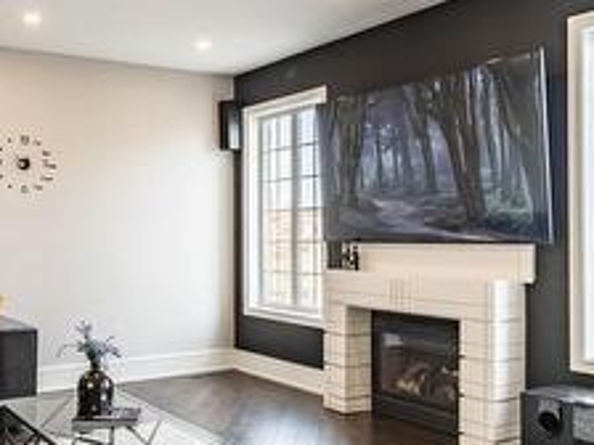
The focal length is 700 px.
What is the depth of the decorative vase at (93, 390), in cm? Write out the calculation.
Endpoints: (93, 365), (93, 420)
Real span ≈ 24.0 cm
Span in the image = 420 − 365 = 55 px
Depth = focal length × real span ÷ span in the image = 700 × 24.0 ÷ 55 = 305.5 cm
